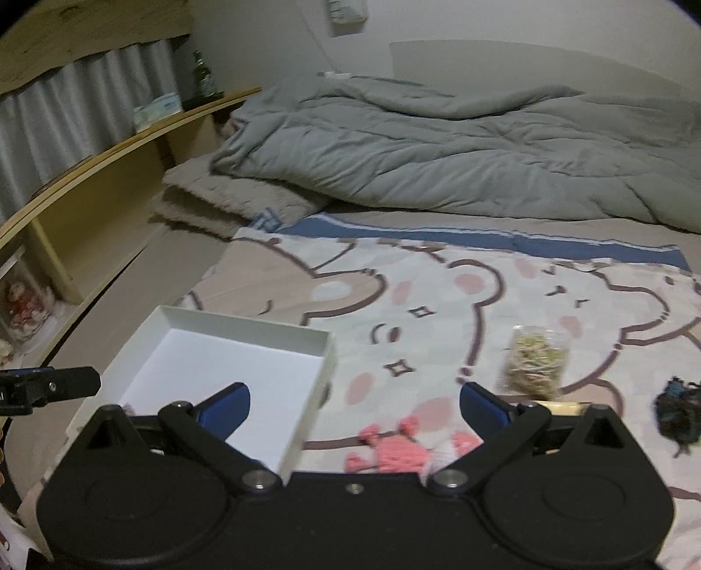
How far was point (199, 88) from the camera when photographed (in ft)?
3.287

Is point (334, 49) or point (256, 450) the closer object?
point (256, 450)

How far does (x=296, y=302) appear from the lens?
51.8cm

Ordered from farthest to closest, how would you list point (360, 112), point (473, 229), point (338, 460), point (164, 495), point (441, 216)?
point (360, 112), point (441, 216), point (473, 229), point (338, 460), point (164, 495)

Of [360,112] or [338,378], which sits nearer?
[338,378]

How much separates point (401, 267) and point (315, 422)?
27.9cm

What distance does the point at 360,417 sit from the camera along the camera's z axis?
0.344m

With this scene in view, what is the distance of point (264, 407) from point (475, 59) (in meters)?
1.155

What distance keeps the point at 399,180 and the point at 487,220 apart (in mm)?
207

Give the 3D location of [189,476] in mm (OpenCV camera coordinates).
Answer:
(-33, 33, 52)

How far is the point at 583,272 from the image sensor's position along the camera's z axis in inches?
17.47

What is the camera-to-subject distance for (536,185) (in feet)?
1.961

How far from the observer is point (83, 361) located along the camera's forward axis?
18.85 inches

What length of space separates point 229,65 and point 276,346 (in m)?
1.281

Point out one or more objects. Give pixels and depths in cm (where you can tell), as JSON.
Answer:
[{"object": "yellowish pack", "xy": [565, 408]}, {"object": "grey duvet", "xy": [460, 154], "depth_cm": 67.6}, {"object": "blanket", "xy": [438, 281], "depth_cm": 48.5}, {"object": "box", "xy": [228, 347], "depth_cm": 45.0}, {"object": "pink toy", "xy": [394, 452], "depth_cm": 25.9}]

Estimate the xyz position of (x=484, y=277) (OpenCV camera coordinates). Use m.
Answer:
(0.194, -0.043, 0.472)

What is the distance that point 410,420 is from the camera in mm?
313

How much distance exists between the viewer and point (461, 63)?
840 mm
